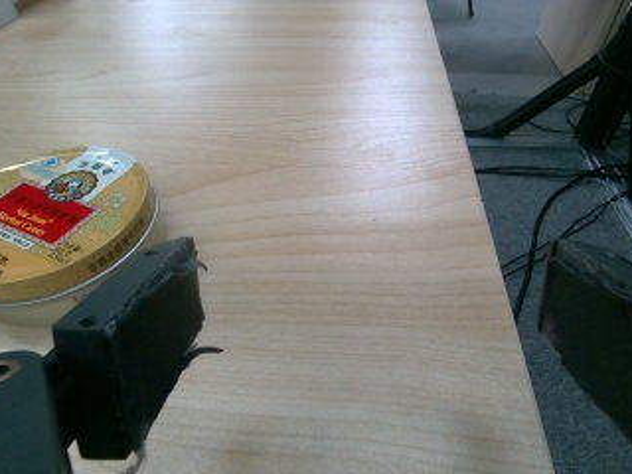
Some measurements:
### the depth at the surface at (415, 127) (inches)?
Estimated at 8.8 inches.

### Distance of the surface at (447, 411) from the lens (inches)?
The camera is 4.7 inches from the surface at (447, 411).

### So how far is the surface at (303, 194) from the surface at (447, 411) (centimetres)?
Close to 10.6 centimetres.

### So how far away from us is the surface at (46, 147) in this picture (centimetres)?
Somewhere near 22.5 centimetres.

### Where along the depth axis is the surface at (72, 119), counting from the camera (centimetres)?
I'd say 24.4 centimetres.

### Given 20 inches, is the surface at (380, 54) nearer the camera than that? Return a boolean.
true

